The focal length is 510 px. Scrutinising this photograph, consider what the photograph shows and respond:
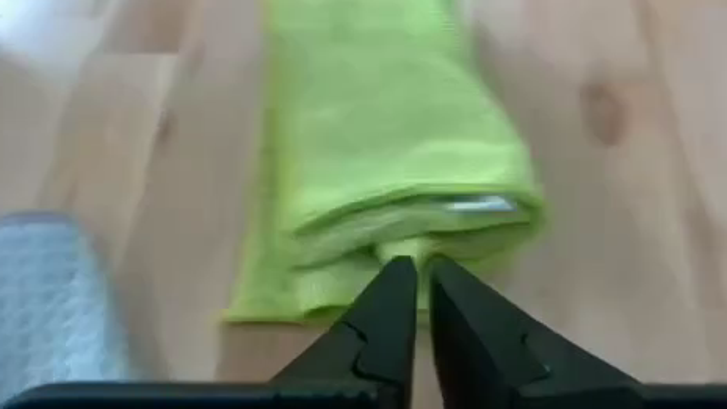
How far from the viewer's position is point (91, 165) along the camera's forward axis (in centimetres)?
21.9

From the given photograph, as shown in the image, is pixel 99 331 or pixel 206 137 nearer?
pixel 99 331

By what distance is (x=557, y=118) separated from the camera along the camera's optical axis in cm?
21.8

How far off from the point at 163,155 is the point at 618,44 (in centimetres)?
21.4

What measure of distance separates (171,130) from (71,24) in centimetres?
8.8

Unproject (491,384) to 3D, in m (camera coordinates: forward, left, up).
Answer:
(0.066, -0.017, -0.023)

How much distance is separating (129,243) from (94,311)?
0.101ft

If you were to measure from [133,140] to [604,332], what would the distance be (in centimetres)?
20.6

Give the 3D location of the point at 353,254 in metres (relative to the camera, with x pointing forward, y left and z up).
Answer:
(0.163, 0.003, -0.016)

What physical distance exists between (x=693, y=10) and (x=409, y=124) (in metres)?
0.178

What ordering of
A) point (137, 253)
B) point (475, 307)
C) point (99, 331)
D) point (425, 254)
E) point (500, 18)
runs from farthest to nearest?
point (500, 18)
point (137, 253)
point (99, 331)
point (425, 254)
point (475, 307)

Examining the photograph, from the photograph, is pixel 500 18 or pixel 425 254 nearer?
pixel 425 254

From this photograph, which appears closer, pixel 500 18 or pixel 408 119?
pixel 408 119

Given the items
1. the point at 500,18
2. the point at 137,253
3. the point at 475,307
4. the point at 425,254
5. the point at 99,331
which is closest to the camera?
the point at 475,307

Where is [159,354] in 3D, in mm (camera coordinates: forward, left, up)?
(186, 73, -54)

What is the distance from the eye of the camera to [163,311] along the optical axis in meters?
0.192

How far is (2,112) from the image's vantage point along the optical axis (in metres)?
0.233

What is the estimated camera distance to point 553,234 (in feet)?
0.645

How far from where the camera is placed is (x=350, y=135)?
0.167 metres

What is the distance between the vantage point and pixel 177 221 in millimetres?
206

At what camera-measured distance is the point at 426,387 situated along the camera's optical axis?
0.580 ft

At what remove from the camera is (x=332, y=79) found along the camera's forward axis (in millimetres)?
181

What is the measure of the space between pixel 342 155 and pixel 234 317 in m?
0.075
